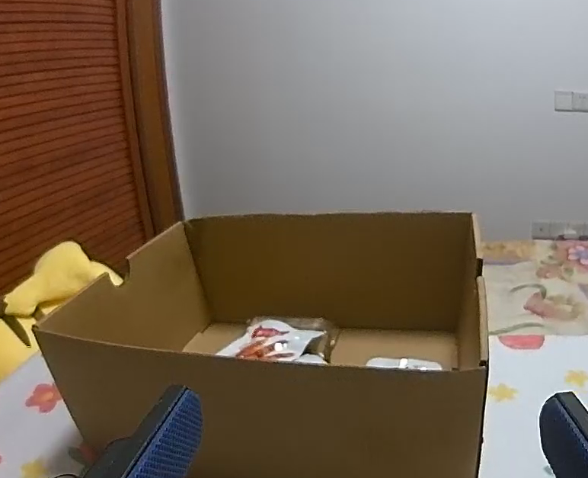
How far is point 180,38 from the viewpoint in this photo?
2236mm

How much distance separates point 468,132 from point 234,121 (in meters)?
1.126

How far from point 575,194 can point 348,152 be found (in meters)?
1.064

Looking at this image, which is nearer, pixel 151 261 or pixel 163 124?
pixel 151 261

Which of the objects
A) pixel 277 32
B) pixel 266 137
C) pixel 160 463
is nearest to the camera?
pixel 160 463

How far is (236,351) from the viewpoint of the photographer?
395mm

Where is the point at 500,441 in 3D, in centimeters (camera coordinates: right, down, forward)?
(14.5, 14.6, 29.3)

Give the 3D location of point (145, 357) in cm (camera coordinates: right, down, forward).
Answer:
(-8.8, 6.7, 25.9)

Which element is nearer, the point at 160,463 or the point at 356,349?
the point at 160,463

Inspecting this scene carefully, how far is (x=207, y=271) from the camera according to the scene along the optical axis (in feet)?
1.670

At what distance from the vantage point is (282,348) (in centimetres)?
39.1

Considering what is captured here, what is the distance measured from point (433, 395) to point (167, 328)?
313mm

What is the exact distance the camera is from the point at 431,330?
1.463 ft

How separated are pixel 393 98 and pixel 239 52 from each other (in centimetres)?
78.2

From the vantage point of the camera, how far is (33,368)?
0.474m

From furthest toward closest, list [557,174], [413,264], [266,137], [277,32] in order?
[266,137]
[277,32]
[557,174]
[413,264]

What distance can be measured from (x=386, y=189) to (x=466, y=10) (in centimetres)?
89.9

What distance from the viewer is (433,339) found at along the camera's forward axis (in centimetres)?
43.3

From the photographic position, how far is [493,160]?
1.914m

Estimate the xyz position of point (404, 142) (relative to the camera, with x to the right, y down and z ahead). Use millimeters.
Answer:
(486, -437, 2032)

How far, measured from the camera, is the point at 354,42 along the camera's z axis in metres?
1.955

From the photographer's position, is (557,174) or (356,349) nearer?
(356,349)

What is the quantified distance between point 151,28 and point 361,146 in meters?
1.220
